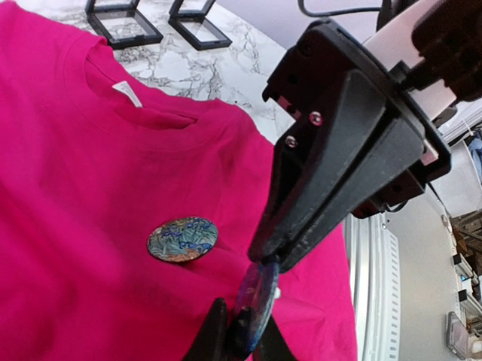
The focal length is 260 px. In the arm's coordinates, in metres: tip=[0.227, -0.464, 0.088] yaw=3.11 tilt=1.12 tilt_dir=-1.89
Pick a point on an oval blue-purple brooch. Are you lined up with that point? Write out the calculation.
Oval blue-purple brooch: at (183, 240)
Where the gripper would land, going straight down: (197, 314)
Offset right in the image ≈ -0.010 m
Offset up in the image ≈ 0.044 m
Image right, in the arm's axes = (cos(yaw), sin(yaw)) = (cos(3.11), sin(3.11)) = (-1.000, 0.032)
Image up, in the arm's axes = (-sin(yaw), cos(yaw)) = (-0.032, -1.000)
Move = offset right × image right + offset up × image up = -0.010 × (-1.000, 0.032) + 0.044 × (-0.032, -1.000) = (0.009, -0.044) m
Goal = tip + move = (0.227, -0.464) + (0.009, -0.044) = (0.236, -0.508) m
Length of the move = √(0.009² + (-0.044)²) = 0.045 m
Lined up (within 0.02 m)? 0.045 ≥ 0.02, so no
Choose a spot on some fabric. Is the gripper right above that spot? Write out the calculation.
Fabric: at (98, 169)
Where the gripper would land, going straight down: (197, 314)
Offset right in the image ≈ -0.073 m
Offset up in the image ≈ 0.082 m
Image right, in the arm's axes = (cos(yaw), sin(yaw)) = (cos(3.11), sin(3.11)) = (-1.000, 0.032)
Image up, in the arm's axes = (-sin(yaw), cos(yaw)) = (-0.032, -1.000)
Move = offset right × image right + offset up × image up = -0.073 × (-1.000, 0.032) + 0.082 × (-0.032, -1.000) = (0.070, -0.084) m
Goal = tip + move = (0.227, -0.464) + (0.070, -0.084) = (0.297, -0.548) m
Length of the move = √(0.070² + (-0.084)²) = 0.109 m
Lined up (within 0.02 m)? 0.109 ≥ 0.02, so no
